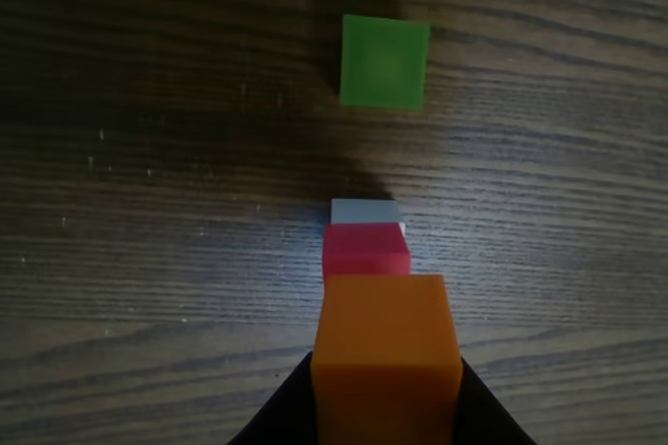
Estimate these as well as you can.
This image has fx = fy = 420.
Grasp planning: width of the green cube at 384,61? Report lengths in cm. 2.5 centimetres
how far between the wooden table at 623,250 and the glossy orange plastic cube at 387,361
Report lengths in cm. 15.8 centimetres
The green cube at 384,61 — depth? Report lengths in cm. 12.7 centimetres
